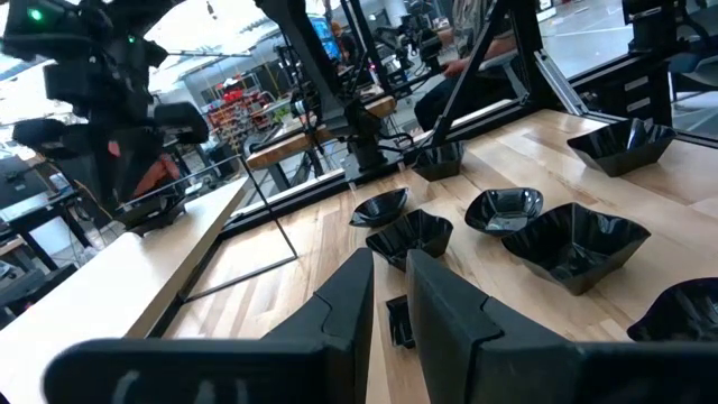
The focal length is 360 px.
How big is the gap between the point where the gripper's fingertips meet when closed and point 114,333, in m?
0.212

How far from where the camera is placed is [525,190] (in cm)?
42.3

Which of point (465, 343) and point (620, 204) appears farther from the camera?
point (620, 204)

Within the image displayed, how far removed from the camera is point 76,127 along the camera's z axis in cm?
38.5

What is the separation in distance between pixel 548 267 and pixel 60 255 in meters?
3.977

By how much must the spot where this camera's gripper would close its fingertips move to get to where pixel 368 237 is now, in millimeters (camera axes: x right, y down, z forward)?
(-2, 19, 335)

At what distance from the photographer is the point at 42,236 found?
3.081m

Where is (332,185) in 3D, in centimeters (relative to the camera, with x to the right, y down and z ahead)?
(-6.2, -4.3, 77.6)

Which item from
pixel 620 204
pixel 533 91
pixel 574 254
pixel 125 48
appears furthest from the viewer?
pixel 533 91

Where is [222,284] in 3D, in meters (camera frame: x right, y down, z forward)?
(-0.227, 0.128, 0.591)

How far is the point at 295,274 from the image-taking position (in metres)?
0.526

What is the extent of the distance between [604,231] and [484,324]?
1.034ft

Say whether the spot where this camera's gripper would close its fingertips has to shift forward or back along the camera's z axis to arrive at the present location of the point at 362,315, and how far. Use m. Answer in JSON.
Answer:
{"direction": "back", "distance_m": 0.042}

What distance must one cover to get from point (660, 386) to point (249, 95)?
394.2 centimetres

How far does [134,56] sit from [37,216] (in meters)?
3.550

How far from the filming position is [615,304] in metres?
0.273

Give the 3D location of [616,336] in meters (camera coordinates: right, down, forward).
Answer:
(0.178, 0.091, 0.251)

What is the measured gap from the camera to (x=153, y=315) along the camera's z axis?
0.247 meters

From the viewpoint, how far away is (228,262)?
0.671 m

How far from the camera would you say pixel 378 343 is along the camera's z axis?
33.7 centimetres

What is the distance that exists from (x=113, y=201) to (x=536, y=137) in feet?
2.041

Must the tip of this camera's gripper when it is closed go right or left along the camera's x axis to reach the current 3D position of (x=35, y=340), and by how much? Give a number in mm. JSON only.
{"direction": "left", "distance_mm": 259}

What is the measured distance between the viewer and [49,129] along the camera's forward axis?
0.384 m

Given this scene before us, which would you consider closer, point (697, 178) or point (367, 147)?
point (697, 178)

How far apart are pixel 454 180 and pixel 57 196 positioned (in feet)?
12.212

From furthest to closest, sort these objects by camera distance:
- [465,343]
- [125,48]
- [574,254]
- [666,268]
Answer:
[125,48] → [574,254] → [666,268] → [465,343]

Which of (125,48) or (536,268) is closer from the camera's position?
(536,268)
